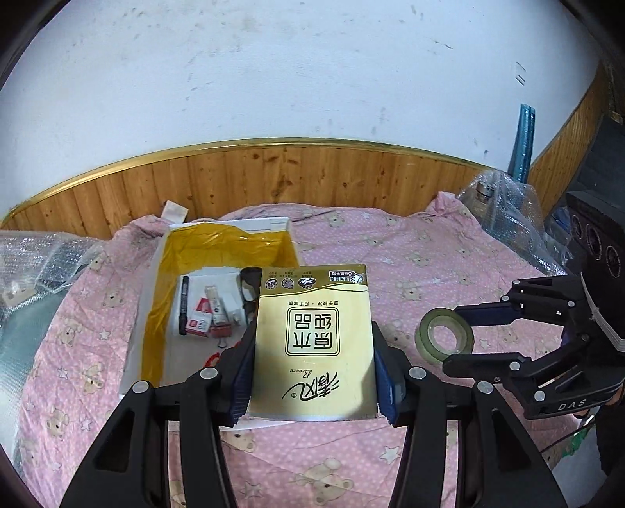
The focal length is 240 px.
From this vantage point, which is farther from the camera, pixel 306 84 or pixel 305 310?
pixel 306 84

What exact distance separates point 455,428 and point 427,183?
690 millimetres

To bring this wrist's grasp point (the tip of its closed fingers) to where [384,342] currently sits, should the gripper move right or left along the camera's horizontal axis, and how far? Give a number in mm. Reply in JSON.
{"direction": "right", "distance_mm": 32}

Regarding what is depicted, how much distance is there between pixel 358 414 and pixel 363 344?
3.0 centimetres

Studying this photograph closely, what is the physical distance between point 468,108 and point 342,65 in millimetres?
465

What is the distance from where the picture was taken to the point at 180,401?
0.197 feet

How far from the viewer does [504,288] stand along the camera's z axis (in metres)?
0.485

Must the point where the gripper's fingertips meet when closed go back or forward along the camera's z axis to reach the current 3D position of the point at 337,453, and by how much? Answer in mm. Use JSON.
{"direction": "forward", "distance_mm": 96}

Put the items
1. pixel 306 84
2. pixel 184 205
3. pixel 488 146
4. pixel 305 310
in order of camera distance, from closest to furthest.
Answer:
pixel 305 310
pixel 306 84
pixel 184 205
pixel 488 146

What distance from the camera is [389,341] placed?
36.9cm

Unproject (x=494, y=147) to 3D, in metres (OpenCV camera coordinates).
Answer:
(0.718, -0.465, 0.658)

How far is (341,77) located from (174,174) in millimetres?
460

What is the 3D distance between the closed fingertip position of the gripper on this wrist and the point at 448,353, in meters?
0.097

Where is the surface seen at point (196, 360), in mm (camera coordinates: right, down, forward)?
(-172, 142, 305)

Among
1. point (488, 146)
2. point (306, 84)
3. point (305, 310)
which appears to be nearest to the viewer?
point (305, 310)

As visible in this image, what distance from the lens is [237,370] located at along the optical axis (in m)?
0.080

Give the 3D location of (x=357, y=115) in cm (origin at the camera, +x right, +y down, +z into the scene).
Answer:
(11.3, -37.5, 51.3)

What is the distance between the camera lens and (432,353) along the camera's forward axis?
13.9 cm

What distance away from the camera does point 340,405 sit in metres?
0.085

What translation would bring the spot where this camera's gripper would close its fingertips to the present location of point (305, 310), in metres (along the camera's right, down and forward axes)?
(-0.003, -0.014, -0.025)

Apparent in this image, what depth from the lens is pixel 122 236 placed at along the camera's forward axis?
0.443 m

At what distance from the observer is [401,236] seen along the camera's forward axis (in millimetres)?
626

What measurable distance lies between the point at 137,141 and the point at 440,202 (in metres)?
0.895

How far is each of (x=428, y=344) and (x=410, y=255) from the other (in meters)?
0.463

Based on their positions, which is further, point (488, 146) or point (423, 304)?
point (488, 146)

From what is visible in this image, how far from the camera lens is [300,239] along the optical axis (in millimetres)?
569
